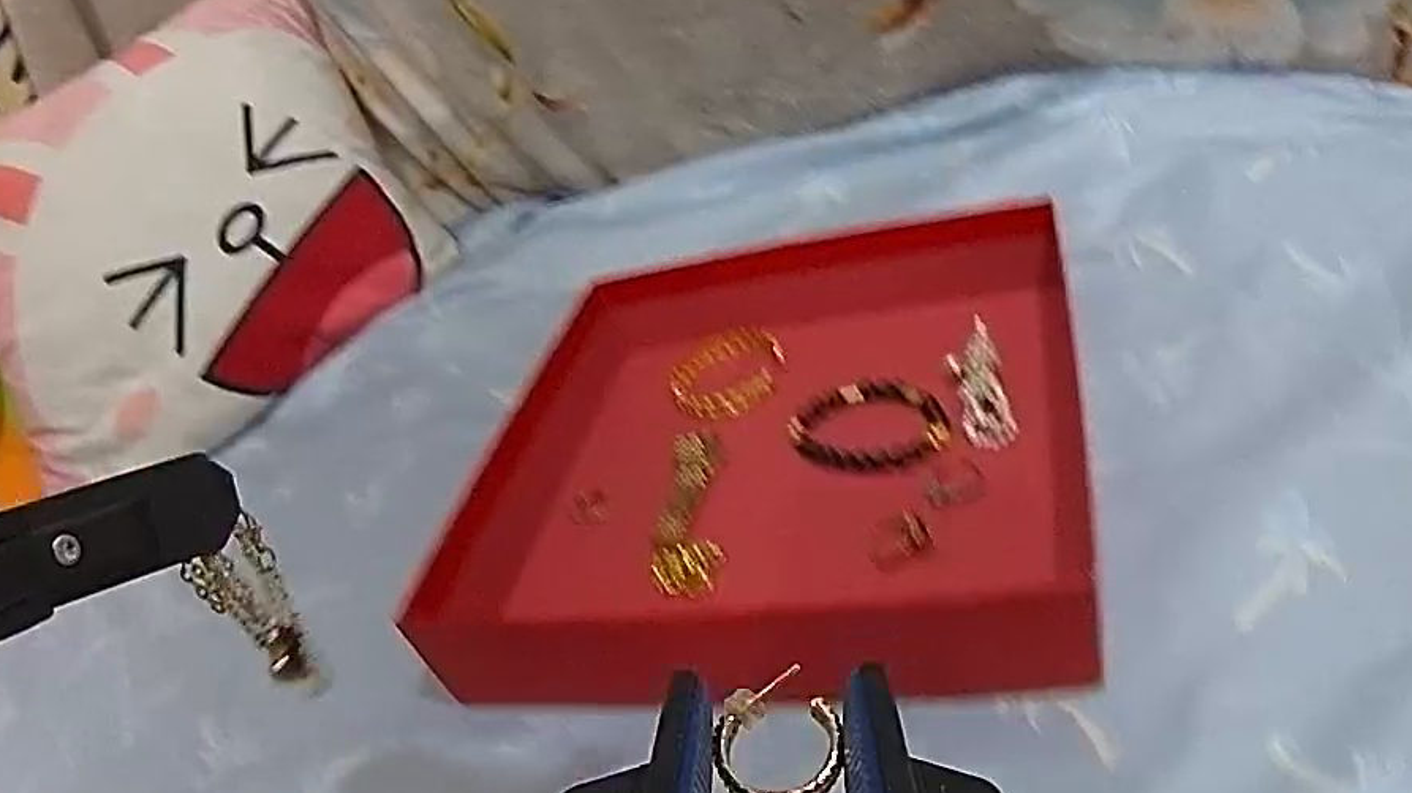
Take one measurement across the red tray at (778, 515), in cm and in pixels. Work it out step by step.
Actual span ≈ 25.2 cm
Opposite edges: (461, 503), (1083, 442)
Span in the image = √((1083 − 461)² + (503 − 442)²) = 625 px
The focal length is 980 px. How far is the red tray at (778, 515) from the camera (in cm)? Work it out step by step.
Depth = focal length × actual span ÷ span in the image = 980 × 25.2 ÷ 625 = 39.5 cm
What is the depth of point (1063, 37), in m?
0.532
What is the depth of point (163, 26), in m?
0.622
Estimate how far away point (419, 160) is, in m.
0.745
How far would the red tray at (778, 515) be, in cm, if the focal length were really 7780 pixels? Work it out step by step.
Depth = focal length × actual span ÷ span in the image = 7780 × 25.2 ÷ 625 = 313.7 cm
